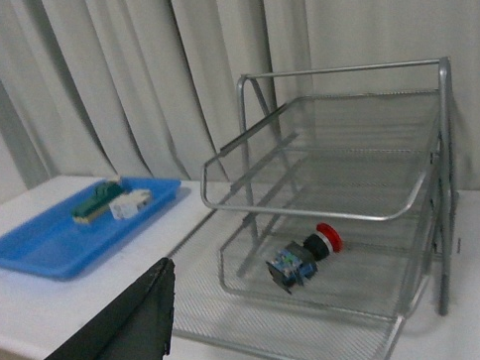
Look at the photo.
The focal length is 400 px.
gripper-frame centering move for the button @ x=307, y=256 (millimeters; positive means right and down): [16, 282]
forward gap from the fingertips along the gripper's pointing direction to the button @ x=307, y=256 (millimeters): 312
